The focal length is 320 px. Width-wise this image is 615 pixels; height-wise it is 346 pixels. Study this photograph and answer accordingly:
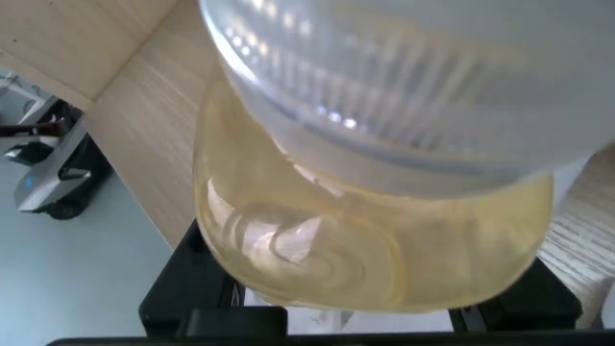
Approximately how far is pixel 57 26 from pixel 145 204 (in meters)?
0.276

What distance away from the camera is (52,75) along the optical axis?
432mm

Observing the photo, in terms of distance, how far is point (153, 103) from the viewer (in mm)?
425

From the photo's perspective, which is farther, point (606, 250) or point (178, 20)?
point (178, 20)

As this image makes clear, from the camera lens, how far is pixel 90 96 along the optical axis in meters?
0.477

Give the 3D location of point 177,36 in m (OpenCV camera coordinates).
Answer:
(-0.195, -0.205, 0.471)

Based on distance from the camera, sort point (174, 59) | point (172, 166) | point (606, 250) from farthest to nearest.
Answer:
1. point (174, 59)
2. point (172, 166)
3. point (606, 250)

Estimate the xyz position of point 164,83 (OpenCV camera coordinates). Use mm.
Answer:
(-197, -123, 434)

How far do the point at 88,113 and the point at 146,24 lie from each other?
0.166 m

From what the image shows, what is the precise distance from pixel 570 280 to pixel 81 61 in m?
0.590

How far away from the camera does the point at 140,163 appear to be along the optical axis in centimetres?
38.5

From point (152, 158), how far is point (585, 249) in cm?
41.0

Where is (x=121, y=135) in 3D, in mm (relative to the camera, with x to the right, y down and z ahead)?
(-252, -48, 425)

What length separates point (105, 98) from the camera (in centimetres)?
48.1

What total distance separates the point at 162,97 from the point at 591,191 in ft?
1.487

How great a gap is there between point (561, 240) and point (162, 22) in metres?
0.557

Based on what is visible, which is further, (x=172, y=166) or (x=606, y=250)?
(x=172, y=166)

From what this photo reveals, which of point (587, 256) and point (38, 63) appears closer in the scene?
point (587, 256)

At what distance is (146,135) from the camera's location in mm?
403

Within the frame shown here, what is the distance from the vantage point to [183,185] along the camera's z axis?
340 mm

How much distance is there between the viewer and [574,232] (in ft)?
0.630

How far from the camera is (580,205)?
196 millimetres

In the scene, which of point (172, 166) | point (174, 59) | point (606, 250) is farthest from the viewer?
point (174, 59)
